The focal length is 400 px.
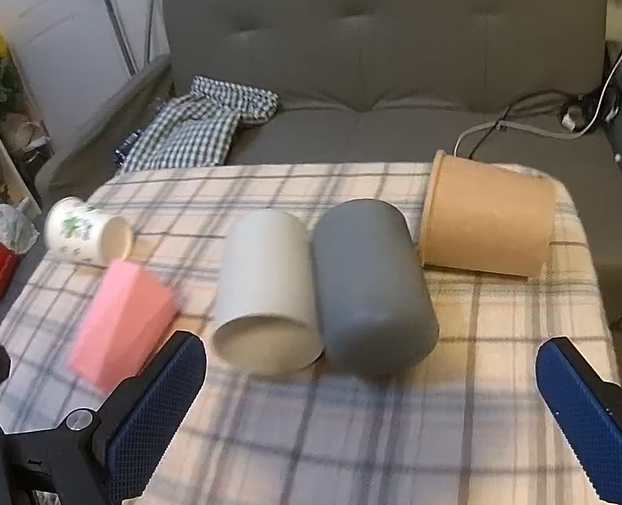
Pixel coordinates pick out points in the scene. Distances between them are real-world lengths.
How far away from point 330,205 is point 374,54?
24.50 inches

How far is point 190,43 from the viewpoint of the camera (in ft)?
3.237

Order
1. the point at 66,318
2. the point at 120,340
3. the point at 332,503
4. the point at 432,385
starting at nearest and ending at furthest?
1. the point at 332,503
2. the point at 432,385
3. the point at 120,340
4. the point at 66,318

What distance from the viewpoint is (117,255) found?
38.3cm

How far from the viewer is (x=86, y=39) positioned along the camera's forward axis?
1.232 meters

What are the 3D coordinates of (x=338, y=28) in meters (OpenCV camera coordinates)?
(0.051, -0.522, 0.828)

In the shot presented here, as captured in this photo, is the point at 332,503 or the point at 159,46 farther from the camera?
the point at 159,46

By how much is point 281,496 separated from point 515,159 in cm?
70.4

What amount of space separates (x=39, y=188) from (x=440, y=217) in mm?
952

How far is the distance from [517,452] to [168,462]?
0.223 metres

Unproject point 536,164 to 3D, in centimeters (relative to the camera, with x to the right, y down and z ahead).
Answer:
(42.5, -16.4, 65.7)

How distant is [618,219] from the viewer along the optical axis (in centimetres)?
52.5

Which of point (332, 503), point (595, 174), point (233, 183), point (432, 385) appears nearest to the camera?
point (332, 503)

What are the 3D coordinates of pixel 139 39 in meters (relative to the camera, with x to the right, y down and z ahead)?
(-0.616, -0.703, 1.135)

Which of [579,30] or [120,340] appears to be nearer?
[120,340]

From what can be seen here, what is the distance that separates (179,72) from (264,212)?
987mm

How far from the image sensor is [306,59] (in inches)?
35.56

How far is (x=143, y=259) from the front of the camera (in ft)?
1.270

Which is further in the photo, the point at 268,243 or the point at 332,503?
the point at 268,243

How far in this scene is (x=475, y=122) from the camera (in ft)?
2.595

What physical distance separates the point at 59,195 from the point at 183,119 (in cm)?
37.0

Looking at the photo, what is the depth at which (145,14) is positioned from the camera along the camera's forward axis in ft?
3.493

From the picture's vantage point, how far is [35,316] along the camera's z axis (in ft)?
1.193
